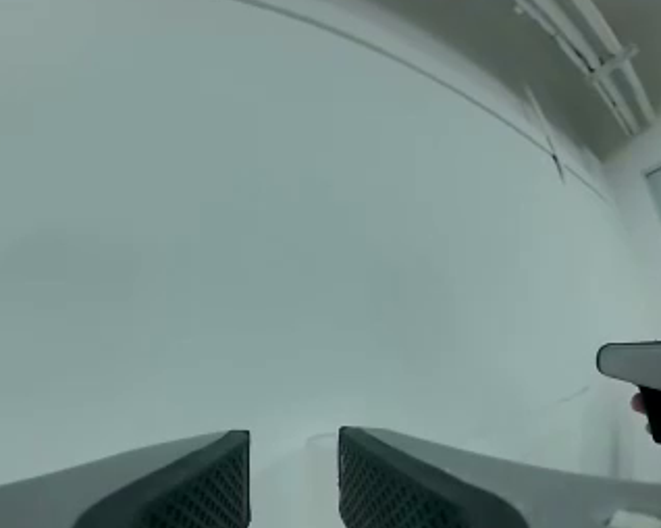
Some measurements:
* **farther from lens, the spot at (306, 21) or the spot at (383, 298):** the spot at (306, 21)
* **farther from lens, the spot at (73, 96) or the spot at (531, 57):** the spot at (531, 57)
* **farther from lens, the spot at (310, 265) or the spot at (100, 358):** the spot at (310, 265)
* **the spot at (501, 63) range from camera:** 67 inches
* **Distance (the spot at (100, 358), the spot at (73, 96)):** 19 inches
